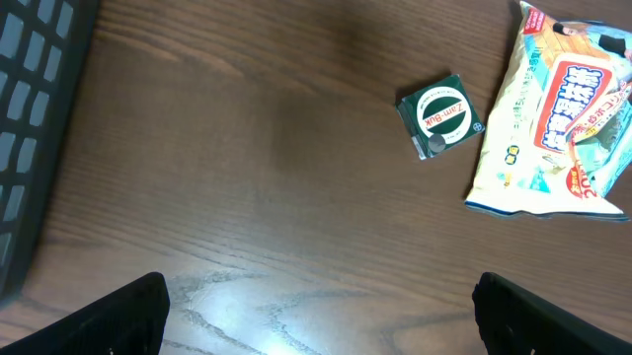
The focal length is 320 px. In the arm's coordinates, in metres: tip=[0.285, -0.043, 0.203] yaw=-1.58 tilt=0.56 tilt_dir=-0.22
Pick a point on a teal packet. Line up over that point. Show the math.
Teal packet: at (437, 112)
Spot straight below the gripper: (287, 233)
Offset right in the picture ≈ 0.139 m
Offset up in the picture ≈ 0.115 m
Picture right, in the arm's axes = (cos(yaw), sin(yaw)) = (cos(-1.58), sin(-1.58)) = (-0.009, -1.000)
Picture up, in the arm's axes = (-sin(yaw), cos(yaw)) = (1.000, -0.009)
Move = offset right · picture right + offset up · picture up = 0.139 · (-0.009, -1.000) + 0.115 · (1.000, -0.009) = (0.114, -0.140) m
Target = tip + move = (0.285, -0.043) + (0.114, -0.140) = (0.399, -0.183) m
Distance to move = √(0.114² + (-0.140)²) = 0.181 m
Lined up to begin with (within 0.02 m)? 0.181 ≥ 0.02, so no
